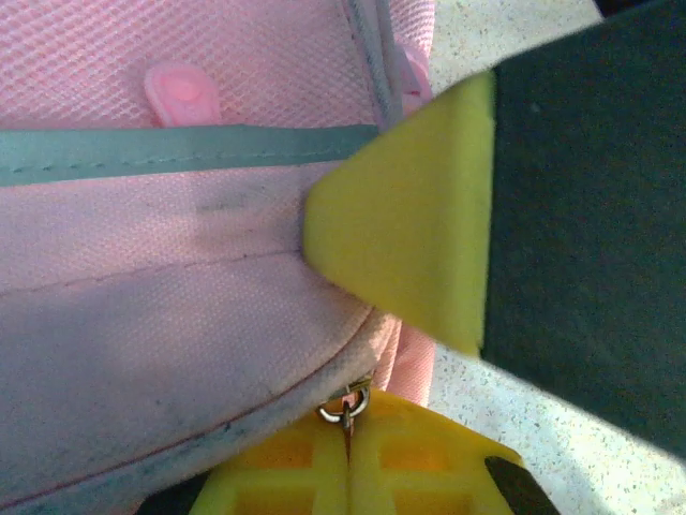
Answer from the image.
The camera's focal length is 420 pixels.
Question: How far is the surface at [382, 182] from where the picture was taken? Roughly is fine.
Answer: 6 centimeters

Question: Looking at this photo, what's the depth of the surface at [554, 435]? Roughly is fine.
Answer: 27 centimeters

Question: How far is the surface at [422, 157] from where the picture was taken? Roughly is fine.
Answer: 5 centimeters

